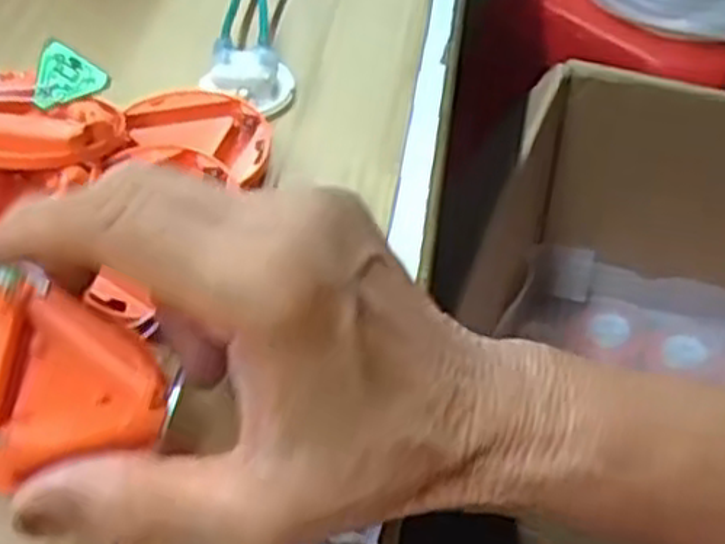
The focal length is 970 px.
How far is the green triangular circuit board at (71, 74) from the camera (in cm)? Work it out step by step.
Endpoints: (35, 78), (110, 78)
Physical size ≈ 2.7 cm
Apparent size = 110 − 35 = 75 px
Distance = focal length × physical size ÷ apparent size = 970 × 2.7 ÷ 75 = 34.9 cm
